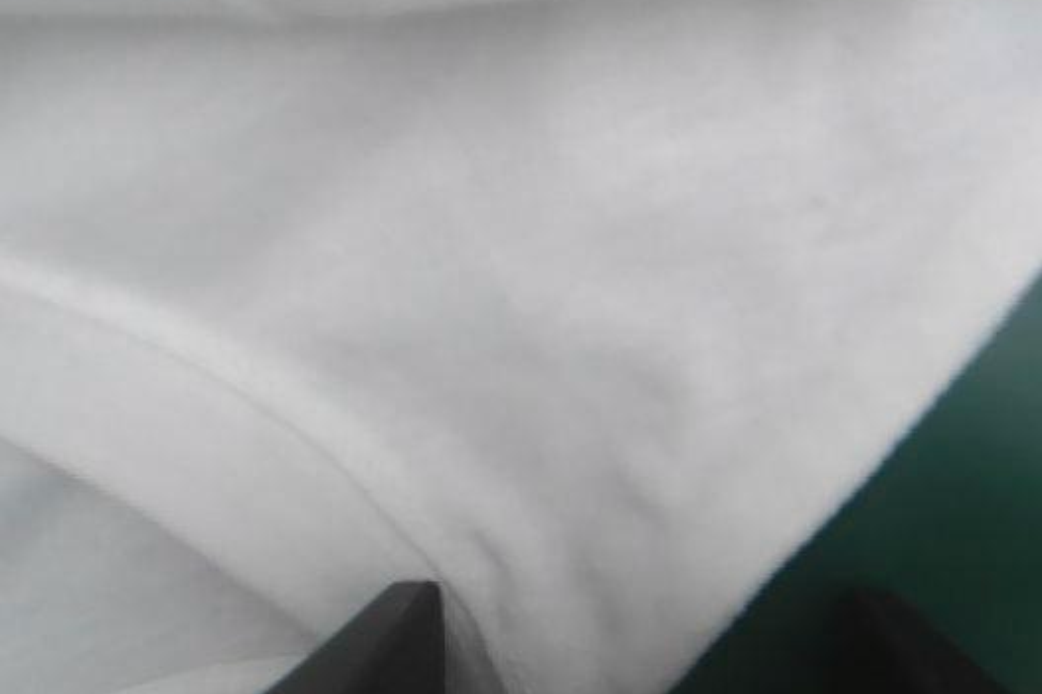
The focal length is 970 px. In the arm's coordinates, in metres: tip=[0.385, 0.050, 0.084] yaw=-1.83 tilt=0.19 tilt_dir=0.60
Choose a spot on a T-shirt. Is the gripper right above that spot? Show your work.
T-shirt: at (596, 267)
Where the gripper would land: (646, 635)
Offset right in the picture: about -0.007 m
Offset up in the picture: about 0.048 m
Picture right, in the arm's axes = (cos(yaw), sin(yaw)) = (cos(-1.83), sin(-1.83)) = (-0.256, -0.967)
Picture up, in the arm's axes = (-sin(yaw), cos(yaw)) = (0.967, -0.256)
Move = offset right * picture right + offset up * picture up = -0.007 * (-0.256, -0.967) + 0.048 * (0.967, -0.256) = (0.048, -0.006) m
New position = tip + move = (0.385, 0.050) + (0.048, -0.006) = (0.433, 0.044) m
Length of the move = sqrt(0.048^2 + (-0.006)^2) = 0.048 m
Lined up (within 0.02 m)? 0.048 >= 0.02, so no
